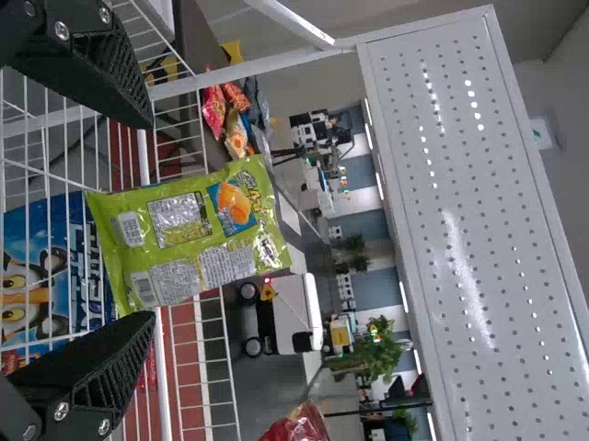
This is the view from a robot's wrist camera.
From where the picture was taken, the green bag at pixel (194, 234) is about 43.2 cm away.
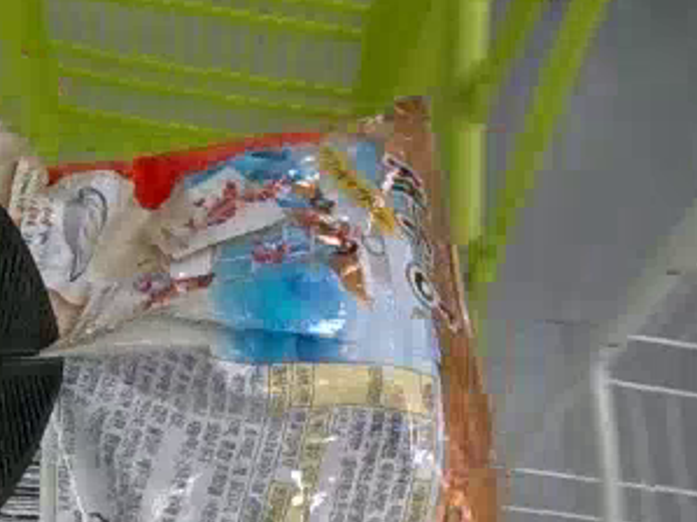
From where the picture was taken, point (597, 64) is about 192.0 cm away.
